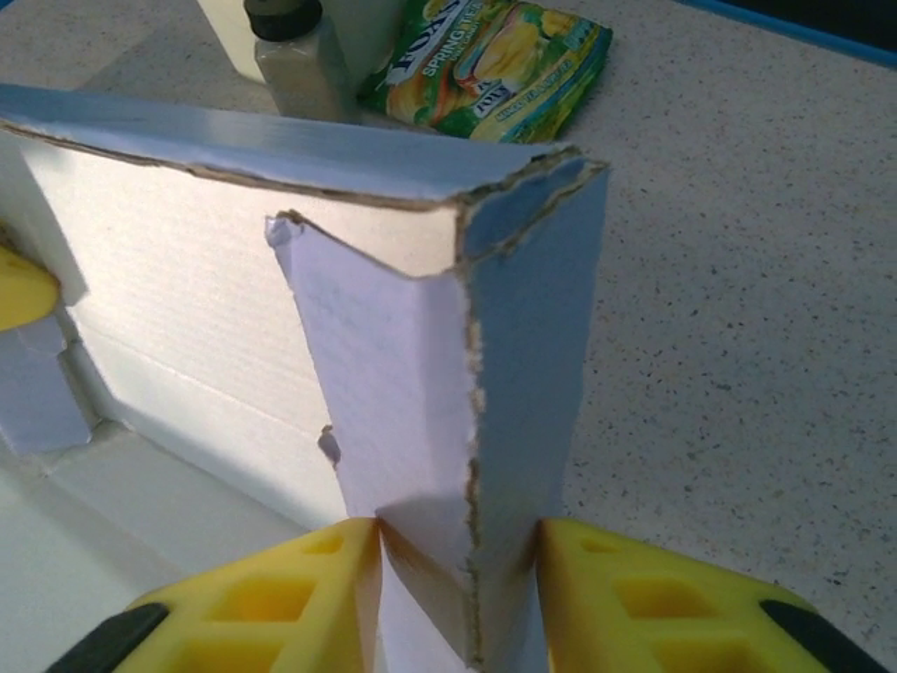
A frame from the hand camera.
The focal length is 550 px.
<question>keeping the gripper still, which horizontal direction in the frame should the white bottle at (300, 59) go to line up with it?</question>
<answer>Right</answer>
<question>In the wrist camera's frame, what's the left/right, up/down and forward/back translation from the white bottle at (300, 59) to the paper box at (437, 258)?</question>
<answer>Right 0.088 meters, down 0.159 meters, back 0.265 meters</answer>
